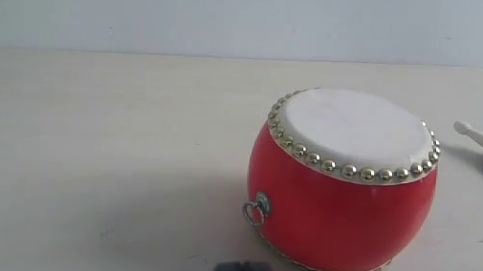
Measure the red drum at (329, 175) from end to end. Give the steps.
Real span ~ 13.1 cm
Edge pixels: (256, 139), (423, 222)
Span in the image = sqrt((423 - 256)**2 + (222 - 139)**2) = 186 px
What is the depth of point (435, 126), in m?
0.575
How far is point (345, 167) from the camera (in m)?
0.294
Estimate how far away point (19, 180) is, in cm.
40.4
